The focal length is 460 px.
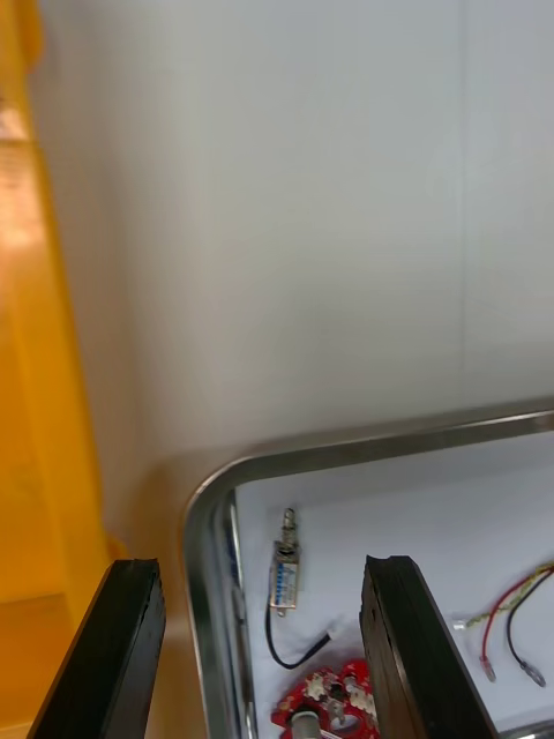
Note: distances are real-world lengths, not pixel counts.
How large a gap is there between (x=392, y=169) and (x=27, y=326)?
0.184 m

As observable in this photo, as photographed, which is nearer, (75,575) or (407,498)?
(75,575)

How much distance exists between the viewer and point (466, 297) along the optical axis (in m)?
0.246

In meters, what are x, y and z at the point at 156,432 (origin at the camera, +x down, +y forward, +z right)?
(0.037, 0.224, -0.054)

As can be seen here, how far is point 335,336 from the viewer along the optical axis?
0.770 ft

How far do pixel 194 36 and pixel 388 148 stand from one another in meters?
0.104

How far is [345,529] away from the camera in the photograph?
252 mm

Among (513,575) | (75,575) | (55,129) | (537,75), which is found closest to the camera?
(75,575)

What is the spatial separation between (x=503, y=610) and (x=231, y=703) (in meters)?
0.177

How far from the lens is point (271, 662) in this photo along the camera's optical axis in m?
0.256

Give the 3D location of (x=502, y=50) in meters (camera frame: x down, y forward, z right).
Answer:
(-0.157, 0.229, 0.121)

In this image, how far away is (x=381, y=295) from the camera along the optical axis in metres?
0.236

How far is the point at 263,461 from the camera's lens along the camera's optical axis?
0.203 m

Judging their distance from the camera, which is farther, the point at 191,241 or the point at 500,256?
the point at 500,256

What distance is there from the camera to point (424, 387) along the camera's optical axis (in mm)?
249

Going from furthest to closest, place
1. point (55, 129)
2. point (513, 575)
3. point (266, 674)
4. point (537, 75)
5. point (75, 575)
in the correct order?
point (513, 575)
point (266, 674)
point (537, 75)
point (55, 129)
point (75, 575)

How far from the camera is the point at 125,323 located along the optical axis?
0.701ft

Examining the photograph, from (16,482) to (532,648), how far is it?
0.331m

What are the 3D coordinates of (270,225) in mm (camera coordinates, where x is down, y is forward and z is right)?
(-64, 220, 2)

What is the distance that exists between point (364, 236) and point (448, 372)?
8.9 cm

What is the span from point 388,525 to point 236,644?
0.347 feet

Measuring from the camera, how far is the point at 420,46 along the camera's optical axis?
0.220 metres

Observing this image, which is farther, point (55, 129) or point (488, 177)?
point (488, 177)
